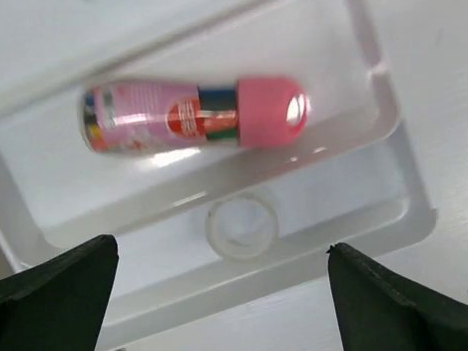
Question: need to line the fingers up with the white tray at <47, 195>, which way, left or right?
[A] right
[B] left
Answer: [B]

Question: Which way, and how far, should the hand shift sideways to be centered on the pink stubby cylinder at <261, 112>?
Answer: 2.0cm right

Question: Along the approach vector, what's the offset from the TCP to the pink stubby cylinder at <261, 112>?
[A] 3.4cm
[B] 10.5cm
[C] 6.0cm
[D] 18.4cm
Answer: [B]

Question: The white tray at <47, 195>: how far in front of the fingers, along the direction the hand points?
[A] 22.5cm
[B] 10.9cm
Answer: [B]

